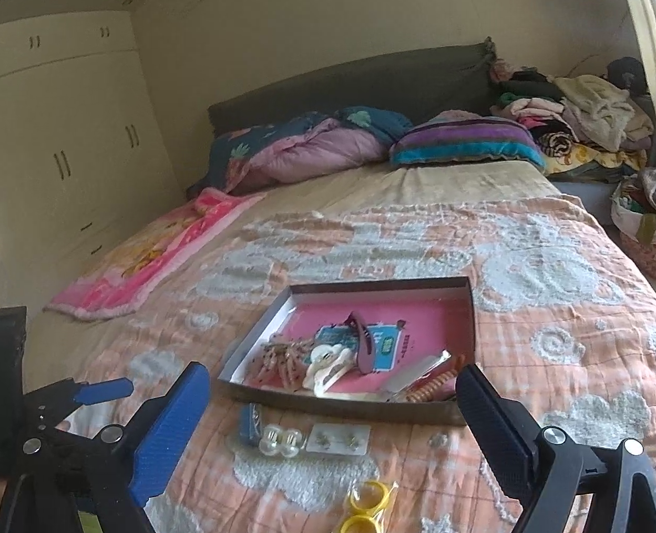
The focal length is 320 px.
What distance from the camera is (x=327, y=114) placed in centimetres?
153.7

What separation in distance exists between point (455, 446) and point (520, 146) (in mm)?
1204

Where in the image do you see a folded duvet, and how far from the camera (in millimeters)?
(315, 145), 1443 millimeters

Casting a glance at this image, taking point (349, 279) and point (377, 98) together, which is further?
point (377, 98)

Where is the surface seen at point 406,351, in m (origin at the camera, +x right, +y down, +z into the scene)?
(0.099, 0.106, 0.388)

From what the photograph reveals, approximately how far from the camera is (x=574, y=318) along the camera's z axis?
0.34m

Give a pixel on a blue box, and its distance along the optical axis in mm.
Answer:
[250,422], 320 mm

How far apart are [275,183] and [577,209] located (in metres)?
1.30

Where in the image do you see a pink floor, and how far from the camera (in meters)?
(420, 316), 0.447 meters

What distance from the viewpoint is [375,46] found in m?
1.89

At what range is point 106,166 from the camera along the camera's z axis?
2133mm

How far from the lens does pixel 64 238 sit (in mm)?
1792

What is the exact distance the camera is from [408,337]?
41.1 centimetres

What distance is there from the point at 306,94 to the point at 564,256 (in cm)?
206.3

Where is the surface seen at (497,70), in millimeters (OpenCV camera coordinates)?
(1040, -1232, 1526)

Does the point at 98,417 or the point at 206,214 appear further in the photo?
the point at 206,214

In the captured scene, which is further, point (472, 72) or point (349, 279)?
point (472, 72)

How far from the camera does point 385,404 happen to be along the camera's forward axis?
0.29 meters

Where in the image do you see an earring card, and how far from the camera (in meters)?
[339, 438], 0.302 meters

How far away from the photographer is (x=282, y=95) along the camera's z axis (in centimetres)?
211.1

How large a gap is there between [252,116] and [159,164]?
3.771ft
